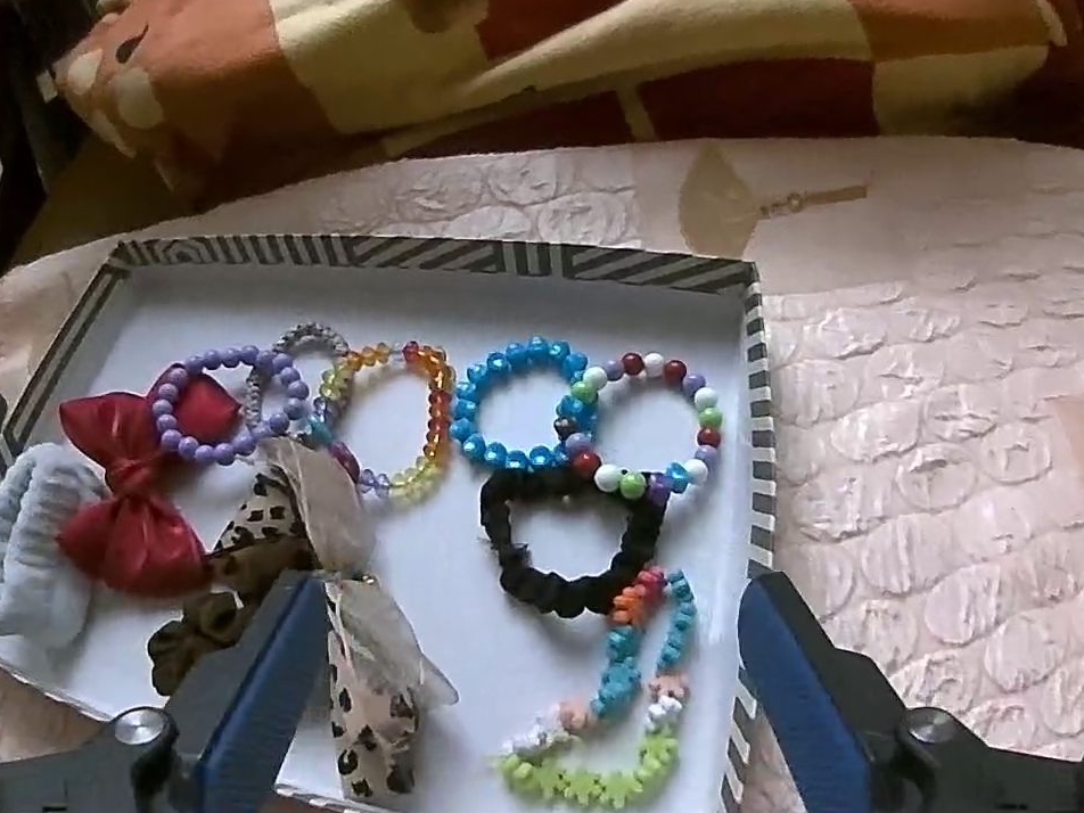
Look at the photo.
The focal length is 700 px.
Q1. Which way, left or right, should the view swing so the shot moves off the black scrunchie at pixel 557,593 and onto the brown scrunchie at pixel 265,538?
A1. left

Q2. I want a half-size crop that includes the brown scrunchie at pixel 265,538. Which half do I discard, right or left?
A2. right

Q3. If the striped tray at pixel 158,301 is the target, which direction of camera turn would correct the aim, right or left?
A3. left

